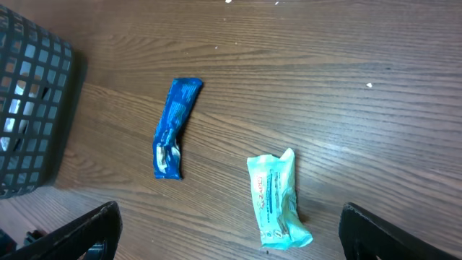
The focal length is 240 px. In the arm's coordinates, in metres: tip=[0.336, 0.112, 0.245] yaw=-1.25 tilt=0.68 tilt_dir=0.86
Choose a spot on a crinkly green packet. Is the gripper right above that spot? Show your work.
Crinkly green packet: pixel (284, 234)
Where the gripper would land: (299, 177)
Offset right in the picture ≈ -0.014 m
Offset up in the picture ≈ -0.064 m
Picture right, in the arm's axes = (cos(yaw), sin(yaw)) = (cos(-1.25), sin(-1.25)) = (0.315, -0.949)
Picture up, in the arm's axes = (-sin(yaw), cos(yaw)) = (0.949, 0.315)
Move = offset right * picture right + offset up * picture up = -0.014 * (0.315, -0.949) + (-0.064) * (0.949, 0.315) = (-0.065, -0.007) m
Goal = tip + move = (0.336, 0.112) + (-0.065, -0.007) = (0.271, 0.105) m
Distance to move = sqrt((-0.065)^2 + (-0.007)^2) = 0.065 m
Lined up (within 0.02 m)? 0.065 >= 0.02, so no
